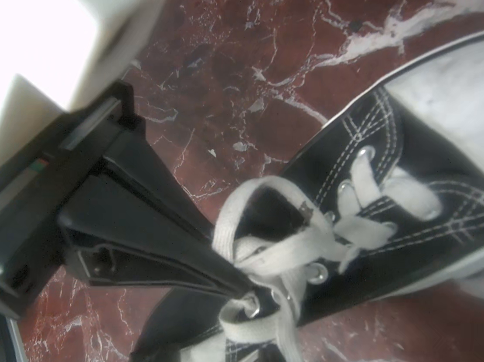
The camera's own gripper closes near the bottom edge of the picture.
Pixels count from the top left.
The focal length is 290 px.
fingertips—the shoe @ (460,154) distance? 112 mm
